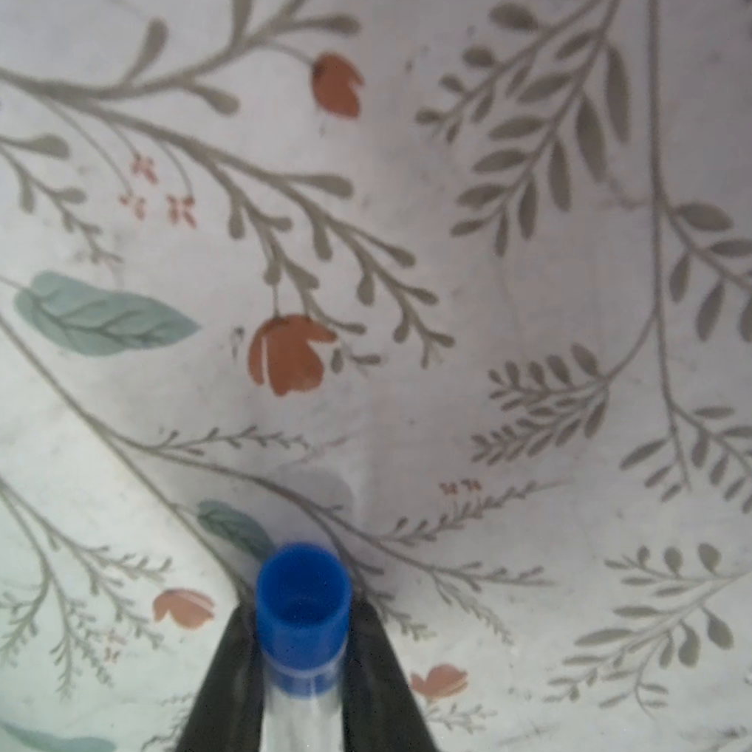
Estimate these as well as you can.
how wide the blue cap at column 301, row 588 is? 0.6 inches
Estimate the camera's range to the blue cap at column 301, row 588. 3.3 inches
